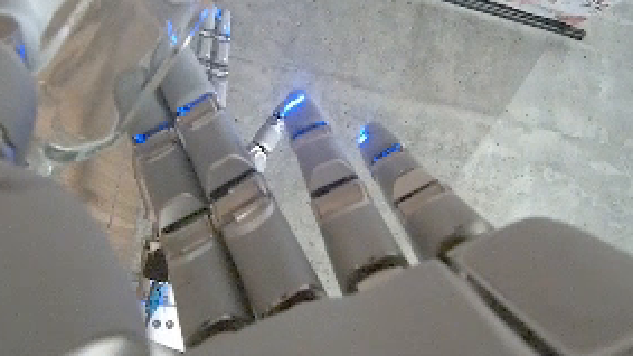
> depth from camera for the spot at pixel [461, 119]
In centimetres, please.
109.6 centimetres.
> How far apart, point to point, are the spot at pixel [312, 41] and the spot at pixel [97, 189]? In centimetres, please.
57.7 centimetres.
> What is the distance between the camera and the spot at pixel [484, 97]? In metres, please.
1.112 metres.
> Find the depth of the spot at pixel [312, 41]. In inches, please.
40.8 inches.
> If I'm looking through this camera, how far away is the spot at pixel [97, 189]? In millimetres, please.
597 millimetres.
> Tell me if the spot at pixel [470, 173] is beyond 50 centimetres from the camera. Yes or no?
Yes.
